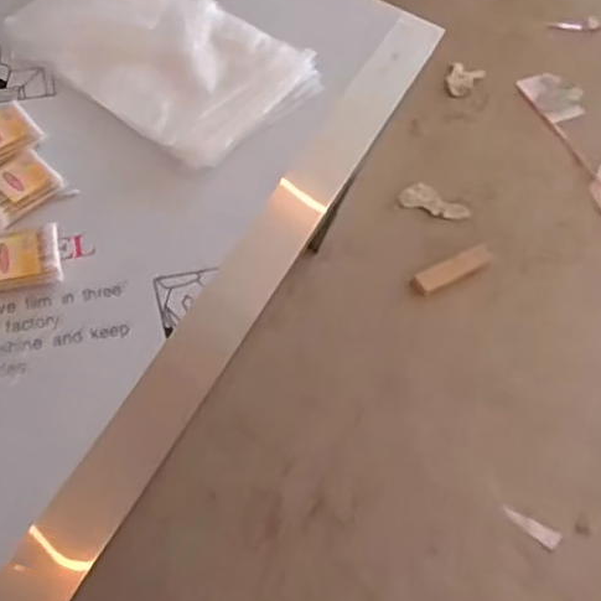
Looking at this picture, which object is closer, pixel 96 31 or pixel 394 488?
pixel 96 31

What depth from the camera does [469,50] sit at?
1.552 metres

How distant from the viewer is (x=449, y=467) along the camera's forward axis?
1146 mm

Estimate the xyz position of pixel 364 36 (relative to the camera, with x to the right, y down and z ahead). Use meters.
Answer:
(0.069, -0.295, 0.850)

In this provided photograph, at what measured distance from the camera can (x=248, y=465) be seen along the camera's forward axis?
1.067 metres

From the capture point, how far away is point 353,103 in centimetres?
79.3

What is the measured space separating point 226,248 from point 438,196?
28.01 inches

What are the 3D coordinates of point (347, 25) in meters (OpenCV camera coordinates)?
(0.051, -0.310, 0.851)

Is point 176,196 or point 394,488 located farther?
point 394,488

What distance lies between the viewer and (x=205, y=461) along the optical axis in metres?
1.040

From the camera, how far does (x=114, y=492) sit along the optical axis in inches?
22.57

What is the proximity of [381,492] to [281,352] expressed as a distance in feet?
0.740

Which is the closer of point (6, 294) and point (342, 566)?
point (6, 294)

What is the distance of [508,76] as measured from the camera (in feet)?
5.025

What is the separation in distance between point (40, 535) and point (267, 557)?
53.2 cm

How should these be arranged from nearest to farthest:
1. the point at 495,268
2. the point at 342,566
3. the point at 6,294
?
the point at 6,294
the point at 342,566
the point at 495,268

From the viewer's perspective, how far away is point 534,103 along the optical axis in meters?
1.516

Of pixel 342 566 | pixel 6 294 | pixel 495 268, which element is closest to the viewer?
pixel 6 294

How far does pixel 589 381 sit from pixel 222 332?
0.751 metres

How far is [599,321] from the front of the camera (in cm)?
127.6

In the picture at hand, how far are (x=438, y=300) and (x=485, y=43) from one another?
0.617 meters

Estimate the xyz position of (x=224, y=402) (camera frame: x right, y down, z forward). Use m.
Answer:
(-0.110, 0.137, 1.078)

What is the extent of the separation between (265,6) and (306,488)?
0.635 m
